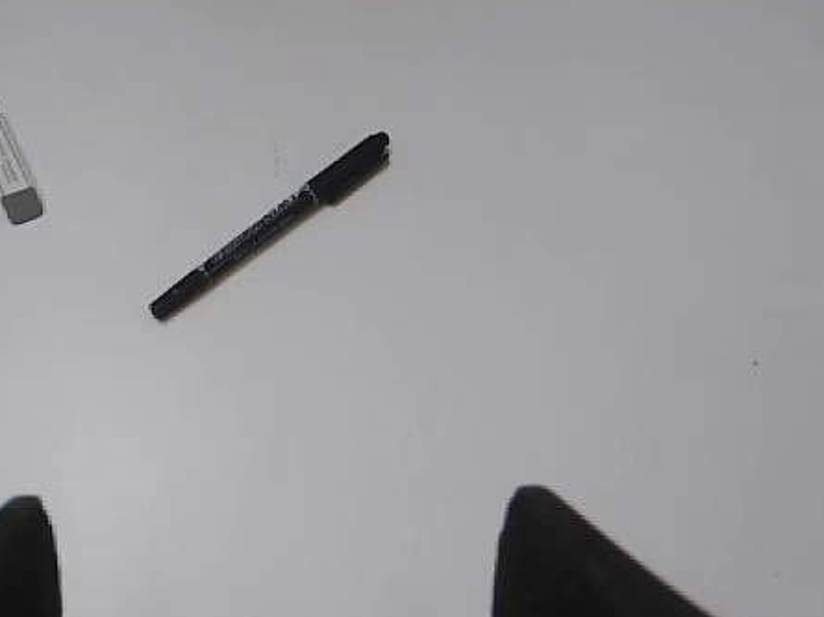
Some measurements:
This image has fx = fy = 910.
If this photo were printed mirror-reversed across a two-page spread, which page would the grey-and-white eraser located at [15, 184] be on, right or left?
A: left
B: right
B
Would the grey-and-white eraser mostly fit inside a crop of the image's right half?
A: yes
B: no
B
